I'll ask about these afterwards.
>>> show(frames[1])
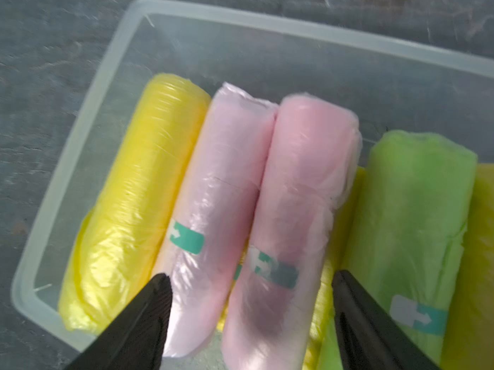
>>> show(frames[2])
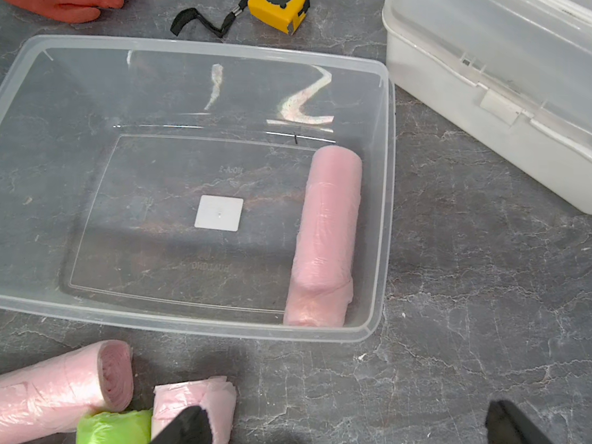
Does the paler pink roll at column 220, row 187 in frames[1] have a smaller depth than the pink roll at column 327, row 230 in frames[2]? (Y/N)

Y.

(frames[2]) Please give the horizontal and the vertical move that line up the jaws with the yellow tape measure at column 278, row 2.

Left by 3 inches, up by 5 inches.

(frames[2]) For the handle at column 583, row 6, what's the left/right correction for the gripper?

Right by 6 inches.

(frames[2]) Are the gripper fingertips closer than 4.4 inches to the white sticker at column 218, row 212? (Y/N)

N.

